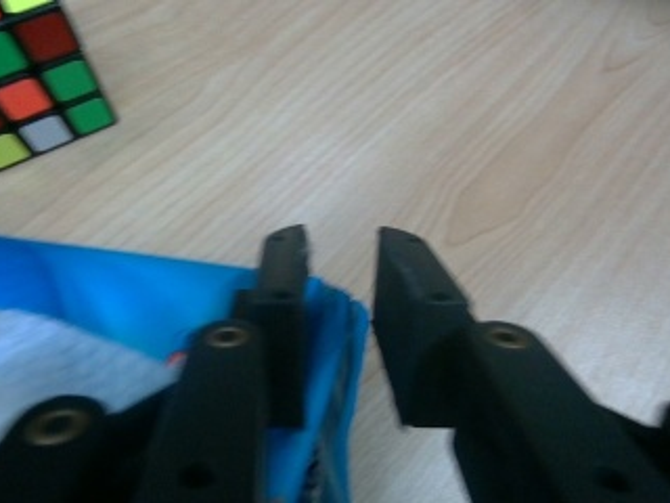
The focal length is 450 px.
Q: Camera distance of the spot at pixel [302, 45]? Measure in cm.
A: ~21.9 cm
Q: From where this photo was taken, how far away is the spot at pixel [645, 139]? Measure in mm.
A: ~203 mm
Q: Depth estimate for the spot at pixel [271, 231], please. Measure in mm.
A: ~172 mm
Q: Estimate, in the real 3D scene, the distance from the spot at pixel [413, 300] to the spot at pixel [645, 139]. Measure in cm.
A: ~18.1 cm
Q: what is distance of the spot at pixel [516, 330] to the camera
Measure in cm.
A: ~7.5 cm
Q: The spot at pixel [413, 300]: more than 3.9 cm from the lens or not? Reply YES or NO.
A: YES
